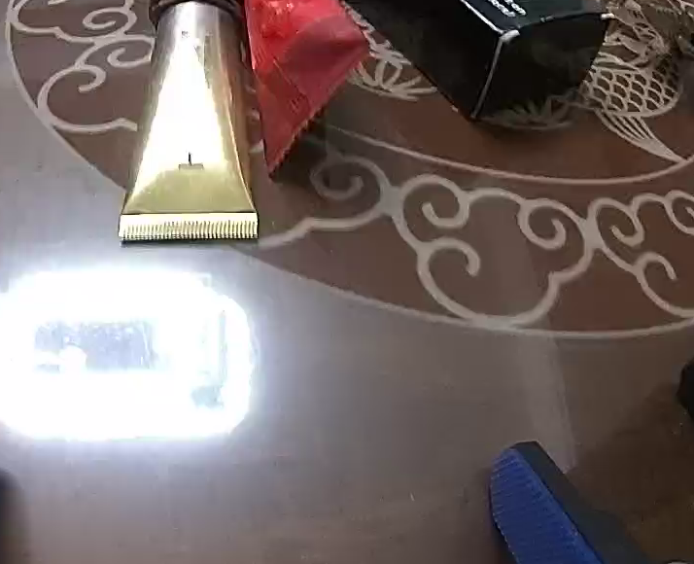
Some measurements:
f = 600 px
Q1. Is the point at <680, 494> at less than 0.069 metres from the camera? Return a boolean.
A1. False

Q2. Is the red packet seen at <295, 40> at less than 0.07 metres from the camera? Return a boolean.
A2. False

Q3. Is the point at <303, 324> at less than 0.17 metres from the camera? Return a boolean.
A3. True

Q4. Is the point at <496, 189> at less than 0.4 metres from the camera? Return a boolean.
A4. True

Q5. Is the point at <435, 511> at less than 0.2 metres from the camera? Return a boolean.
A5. True

